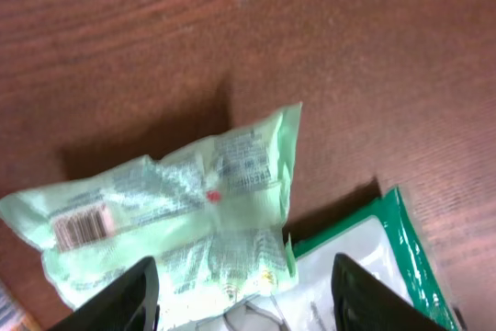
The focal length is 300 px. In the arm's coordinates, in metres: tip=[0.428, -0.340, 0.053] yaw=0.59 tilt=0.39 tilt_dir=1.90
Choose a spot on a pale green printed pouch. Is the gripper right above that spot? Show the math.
Pale green printed pouch: pixel (187, 206)
Where the gripper would land: (239, 251)
Gap right in the picture ≈ -0.020 m
Gap up in the picture ≈ 0.016 m
Picture right, in the arm's axes = (cos(yaw), sin(yaw)) = (cos(0.59), sin(0.59)) = (0.831, 0.556)
Picture up, in the arm's axes = (-sin(yaw), cos(yaw)) = (-0.556, 0.831)
Move = gap right * picture right + gap up * picture up = -0.020 * (0.831, 0.556) + 0.016 * (-0.556, 0.831) = (-0.026, 0.002) m
Goal = tip + move = (0.428, -0.340) + (-0.026, 0.002) = (0.402, -0.338) m
Distance to move = sqrt((-0.026)^2 + 0.002^2) = 0.026 m
Lined up (within 0.02 m)? 0.026 >= 0.02, so no
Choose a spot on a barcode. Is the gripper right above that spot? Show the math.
Barcode: pixel (79, 228)
Where the gripper would land: (239, 251)
Gap right in the picture ≈ -0.063 m
Gap up in the picture ≈ 0.007 m
Picture right, in the arm's axes = (cos(yaw), sin(yaw)) = (cos(0.59), sin(0.59)) = (0.831, 0.556)
Picture up, in the arm's axes = (-sin(yaw), cos(yaw)) = (-0.556, 0.831)
Move = gap right * picture right + gap up * picture up = -0.063 * (0.831, 0.556) + 0.007 * (-0.556, 0.831) = (-0.056, -0.029) m
Goal = tip + move = (0.428, -0.340) + (-0.056, -0.029) = (0.372, -0.369) m
Distance to move = sqrt((-0.056)^2 + (-0.029)^2) = 0.063 m
Lined up (within 0.02 m)? 0.063 >= 0.02, so no
